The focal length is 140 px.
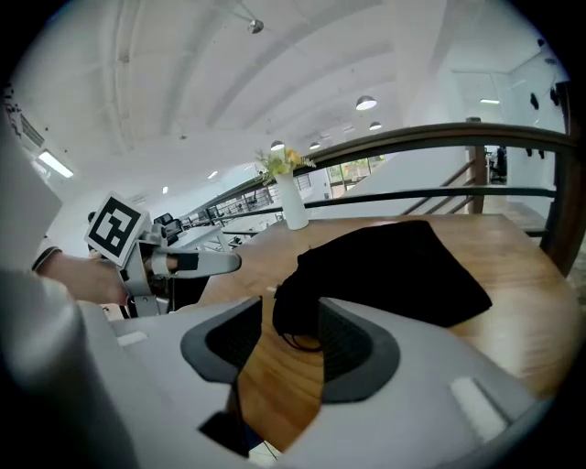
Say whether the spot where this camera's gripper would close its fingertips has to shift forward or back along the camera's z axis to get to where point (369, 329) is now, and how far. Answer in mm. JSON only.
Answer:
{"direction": "back", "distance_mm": 50}

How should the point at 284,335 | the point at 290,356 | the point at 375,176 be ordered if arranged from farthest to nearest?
the point at 375,176, the point at 284,335, the point at 290,356

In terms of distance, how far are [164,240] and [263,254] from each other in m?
0.338

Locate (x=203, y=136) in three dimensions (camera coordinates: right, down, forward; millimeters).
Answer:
(-2715, -2970, 3407)

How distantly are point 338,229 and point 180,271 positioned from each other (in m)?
0.451

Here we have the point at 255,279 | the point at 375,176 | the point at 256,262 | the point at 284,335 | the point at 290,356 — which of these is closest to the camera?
the point at 290,356

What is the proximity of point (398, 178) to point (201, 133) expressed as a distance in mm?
5053

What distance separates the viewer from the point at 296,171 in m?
0.670

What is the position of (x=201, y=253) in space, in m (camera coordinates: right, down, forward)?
(-0.113, 0.028, 0.158)

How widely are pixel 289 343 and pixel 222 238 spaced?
1470 mm

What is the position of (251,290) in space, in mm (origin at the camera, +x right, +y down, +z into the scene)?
(-97, 145, 318)

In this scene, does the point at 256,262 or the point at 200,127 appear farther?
the point at 200,127

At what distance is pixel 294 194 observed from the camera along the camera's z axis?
554 millimetres

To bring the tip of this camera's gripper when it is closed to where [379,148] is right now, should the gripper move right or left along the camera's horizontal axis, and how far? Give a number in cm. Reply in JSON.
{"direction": "right", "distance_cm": 33.5}

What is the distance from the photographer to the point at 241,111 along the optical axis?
3.367 metres

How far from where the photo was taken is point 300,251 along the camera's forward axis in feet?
1.380

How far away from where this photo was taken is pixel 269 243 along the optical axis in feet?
1.799

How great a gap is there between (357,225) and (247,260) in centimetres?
39.9

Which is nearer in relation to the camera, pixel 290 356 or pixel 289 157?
pixel 290 356

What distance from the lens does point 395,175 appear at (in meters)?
1.402

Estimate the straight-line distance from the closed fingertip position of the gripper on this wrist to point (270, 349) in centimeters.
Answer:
14.8

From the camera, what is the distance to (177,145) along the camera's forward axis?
2964 mm

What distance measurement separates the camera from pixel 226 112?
3.200 m

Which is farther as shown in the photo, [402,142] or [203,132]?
[203,132]

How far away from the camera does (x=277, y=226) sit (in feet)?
2.345

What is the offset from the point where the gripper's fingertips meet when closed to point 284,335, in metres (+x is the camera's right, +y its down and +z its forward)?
(-0.004, 0.114, 0.086)

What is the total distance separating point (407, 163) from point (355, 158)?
1484 millimetres
